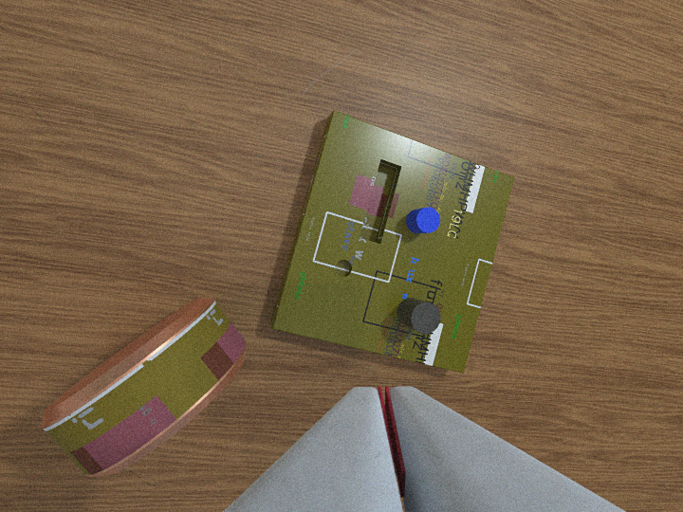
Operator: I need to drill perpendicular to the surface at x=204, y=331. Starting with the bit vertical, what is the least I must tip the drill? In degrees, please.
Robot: 54°.
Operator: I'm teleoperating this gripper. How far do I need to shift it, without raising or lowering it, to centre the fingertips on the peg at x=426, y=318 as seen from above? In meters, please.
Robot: 0.071 meters.
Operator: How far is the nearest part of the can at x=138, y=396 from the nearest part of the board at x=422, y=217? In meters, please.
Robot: 0.020 meters.
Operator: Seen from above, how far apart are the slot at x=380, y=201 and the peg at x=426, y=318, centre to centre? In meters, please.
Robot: 0.069 meters.
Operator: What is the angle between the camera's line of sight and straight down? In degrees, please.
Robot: 14°.
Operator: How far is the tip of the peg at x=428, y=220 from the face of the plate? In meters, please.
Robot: 0.015 meters.
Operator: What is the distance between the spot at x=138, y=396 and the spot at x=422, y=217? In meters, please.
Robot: 0.164 meters.
